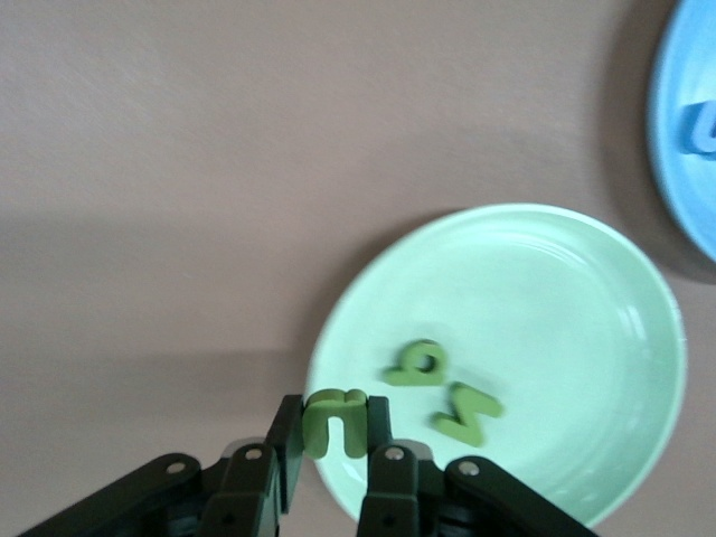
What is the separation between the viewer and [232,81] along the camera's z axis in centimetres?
20.1

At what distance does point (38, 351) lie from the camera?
0.711 ft

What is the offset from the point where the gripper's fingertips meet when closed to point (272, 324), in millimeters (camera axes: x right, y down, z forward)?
(-36, -35, 63)

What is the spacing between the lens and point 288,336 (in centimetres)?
22.9

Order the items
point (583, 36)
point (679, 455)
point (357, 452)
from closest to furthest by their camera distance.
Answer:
point (357, 452), point (583, 36), point (679, 455)

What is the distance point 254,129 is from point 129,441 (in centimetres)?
17.7

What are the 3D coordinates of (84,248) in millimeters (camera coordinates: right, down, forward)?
(-135, -12, 209)

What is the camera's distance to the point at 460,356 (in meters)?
0.238

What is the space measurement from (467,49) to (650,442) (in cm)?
22.9

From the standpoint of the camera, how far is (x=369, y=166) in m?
0.216

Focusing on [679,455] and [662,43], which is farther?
[679,455]

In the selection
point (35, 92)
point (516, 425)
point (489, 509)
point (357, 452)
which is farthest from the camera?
point (516, 425)

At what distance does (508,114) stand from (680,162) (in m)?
0.096

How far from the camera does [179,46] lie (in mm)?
196

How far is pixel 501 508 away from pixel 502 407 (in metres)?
0.155

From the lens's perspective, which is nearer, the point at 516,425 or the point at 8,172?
the point at 8,172

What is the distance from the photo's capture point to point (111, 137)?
0.657 feet

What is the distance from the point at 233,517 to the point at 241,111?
0.573 ft

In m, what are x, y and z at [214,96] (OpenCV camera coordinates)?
(-0.069, -0.083, 0.202)

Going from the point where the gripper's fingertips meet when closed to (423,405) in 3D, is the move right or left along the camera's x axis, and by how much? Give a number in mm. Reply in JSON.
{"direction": "right", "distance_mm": 45}

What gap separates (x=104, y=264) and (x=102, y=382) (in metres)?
0.062

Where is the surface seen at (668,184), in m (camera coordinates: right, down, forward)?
(0.154, -0.045, 0.215)

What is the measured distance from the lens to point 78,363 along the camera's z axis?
220 millimetres

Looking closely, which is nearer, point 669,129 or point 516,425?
point 669,129

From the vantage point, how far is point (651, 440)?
0.768 ft

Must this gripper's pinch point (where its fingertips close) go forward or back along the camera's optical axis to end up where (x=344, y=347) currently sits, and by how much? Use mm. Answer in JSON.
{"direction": "forward", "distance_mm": 55}

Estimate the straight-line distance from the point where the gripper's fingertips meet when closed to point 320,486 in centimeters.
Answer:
10.6
